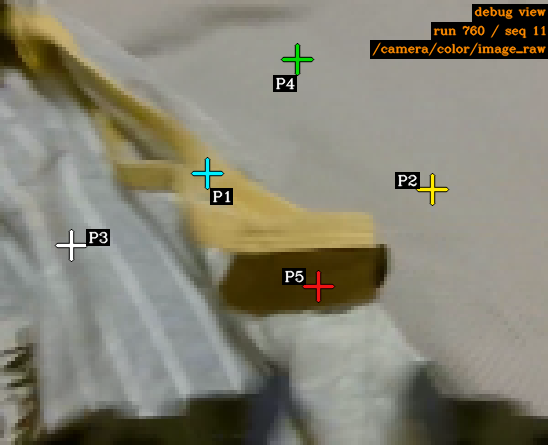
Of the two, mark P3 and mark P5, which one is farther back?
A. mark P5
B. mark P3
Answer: B
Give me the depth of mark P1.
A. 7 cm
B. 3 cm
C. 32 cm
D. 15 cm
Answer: D
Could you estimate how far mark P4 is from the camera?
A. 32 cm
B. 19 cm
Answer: B
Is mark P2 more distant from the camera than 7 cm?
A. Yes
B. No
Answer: A
